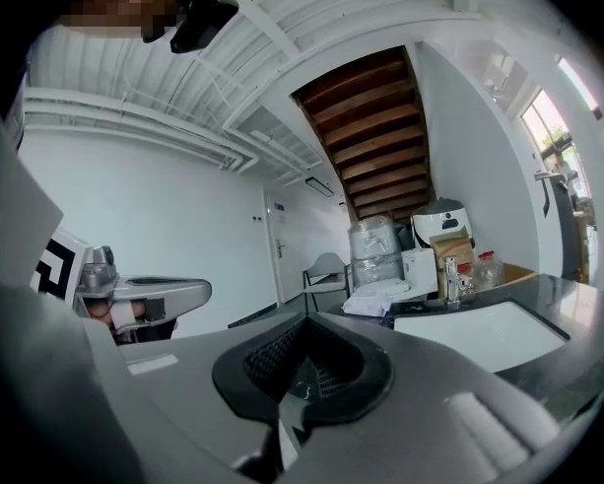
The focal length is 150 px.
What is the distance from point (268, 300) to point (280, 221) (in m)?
1.47

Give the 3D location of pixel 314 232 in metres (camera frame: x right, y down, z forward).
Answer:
(0.340, -0.263, 3.919)

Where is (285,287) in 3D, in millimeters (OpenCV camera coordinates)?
(-310, 834, 2664)

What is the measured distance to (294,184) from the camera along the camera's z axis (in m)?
3.50

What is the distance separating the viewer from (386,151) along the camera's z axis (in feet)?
5.32

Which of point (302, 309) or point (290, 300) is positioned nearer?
point (302, 309)

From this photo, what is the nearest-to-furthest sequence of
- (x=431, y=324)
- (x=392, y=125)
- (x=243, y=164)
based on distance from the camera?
(x=431, y=324), (x=392, y=125), (x=243, y=164)

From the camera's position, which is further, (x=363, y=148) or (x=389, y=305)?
(x=363, y=148)

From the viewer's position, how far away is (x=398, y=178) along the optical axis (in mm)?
1804

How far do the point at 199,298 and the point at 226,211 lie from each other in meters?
2.15

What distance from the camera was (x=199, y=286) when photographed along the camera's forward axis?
0.14m

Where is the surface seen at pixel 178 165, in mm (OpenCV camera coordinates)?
(-1571, -964, 1452)

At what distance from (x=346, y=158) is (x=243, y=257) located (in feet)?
6.55

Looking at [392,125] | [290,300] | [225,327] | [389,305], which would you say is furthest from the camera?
[290,300]

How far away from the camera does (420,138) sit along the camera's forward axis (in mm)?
1318

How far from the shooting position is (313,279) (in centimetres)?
363.7

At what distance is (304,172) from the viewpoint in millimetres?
2750

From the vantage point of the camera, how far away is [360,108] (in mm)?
1246

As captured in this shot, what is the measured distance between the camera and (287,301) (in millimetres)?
2638

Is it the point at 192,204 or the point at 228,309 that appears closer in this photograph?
the point at 192,204

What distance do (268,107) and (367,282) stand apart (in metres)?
2.22

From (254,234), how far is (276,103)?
1.82 meters

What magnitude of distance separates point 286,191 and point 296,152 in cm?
92.1
